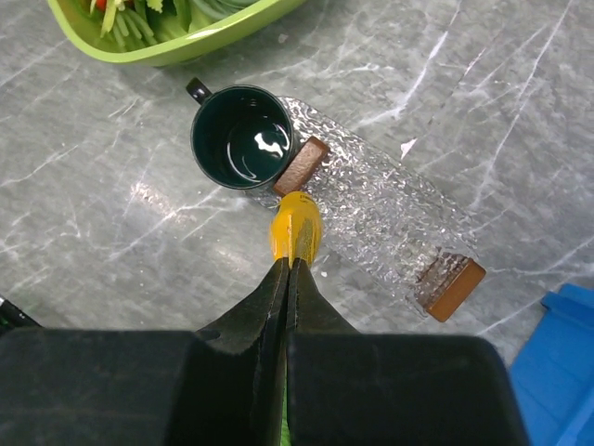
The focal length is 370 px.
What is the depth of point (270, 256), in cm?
40.4
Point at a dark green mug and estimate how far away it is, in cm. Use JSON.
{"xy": [242, 137], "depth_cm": 38.5}
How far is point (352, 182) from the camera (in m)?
0.39
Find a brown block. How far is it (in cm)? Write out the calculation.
Pixel: (314, 150)
Edge pixels: (281, 195), (321, 142)
Size in the image = √((321 − 281)² + (195 − 142)²) = 66 px
Physical size ≈ 5.7 cm
Depth = focal length × physical size / size in the image = 370 × 5.7 / 66 = 32.0 cm
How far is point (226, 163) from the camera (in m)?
0.38
